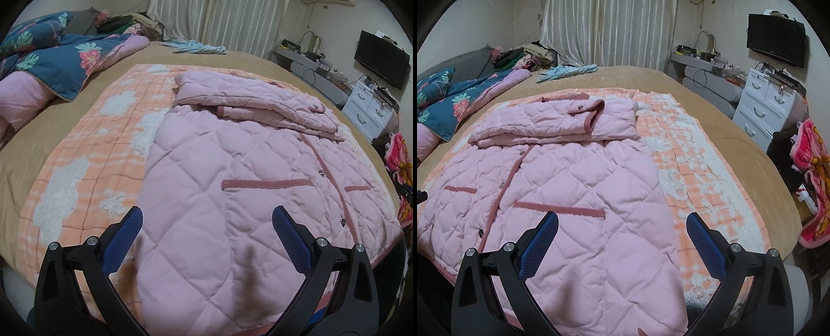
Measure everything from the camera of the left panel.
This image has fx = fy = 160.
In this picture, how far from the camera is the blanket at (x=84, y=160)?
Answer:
20.1 cm
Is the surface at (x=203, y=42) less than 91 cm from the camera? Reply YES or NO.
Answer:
NO
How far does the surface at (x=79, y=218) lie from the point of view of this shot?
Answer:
13.9 cm
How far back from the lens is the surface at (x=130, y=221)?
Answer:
9.1 cm
